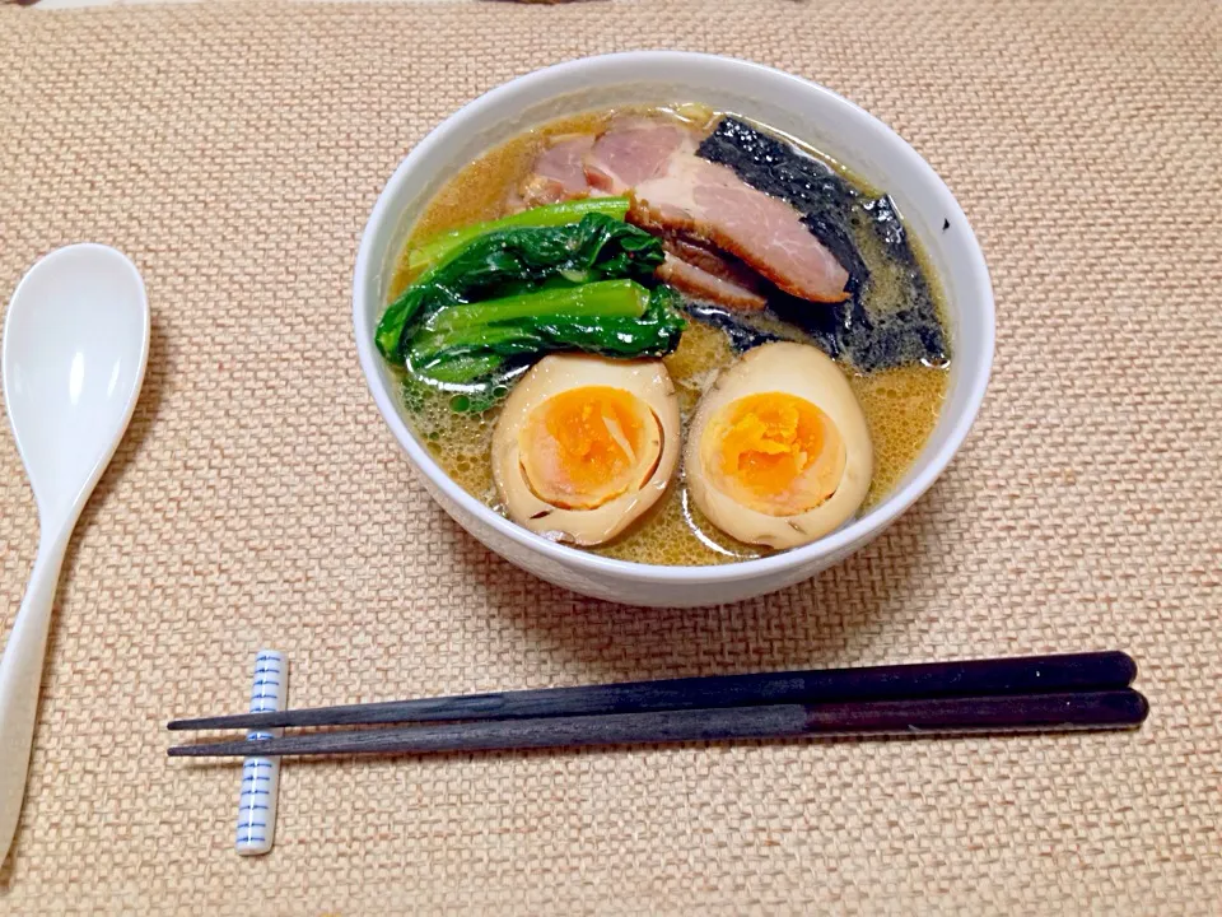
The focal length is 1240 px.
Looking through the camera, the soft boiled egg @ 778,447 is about 29.6 centimetres away.
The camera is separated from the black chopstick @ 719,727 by 30.7 centimetres.
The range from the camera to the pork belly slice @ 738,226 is 32.5 centimetres.
